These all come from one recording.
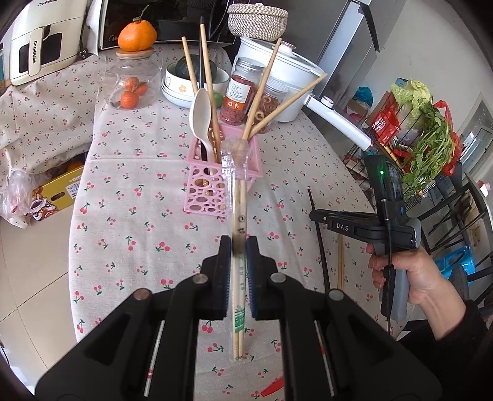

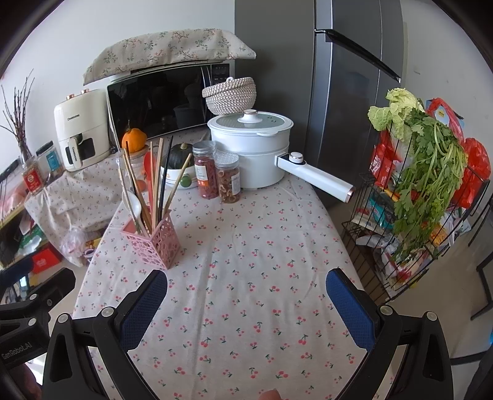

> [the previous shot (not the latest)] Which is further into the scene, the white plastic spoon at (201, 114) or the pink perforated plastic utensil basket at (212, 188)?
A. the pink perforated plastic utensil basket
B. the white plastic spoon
A
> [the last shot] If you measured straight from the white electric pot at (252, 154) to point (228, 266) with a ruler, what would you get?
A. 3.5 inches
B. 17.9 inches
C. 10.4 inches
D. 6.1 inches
C
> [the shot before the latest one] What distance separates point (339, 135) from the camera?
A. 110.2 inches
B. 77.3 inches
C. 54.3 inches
C
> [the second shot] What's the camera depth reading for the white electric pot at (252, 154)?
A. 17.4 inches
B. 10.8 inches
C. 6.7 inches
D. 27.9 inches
A
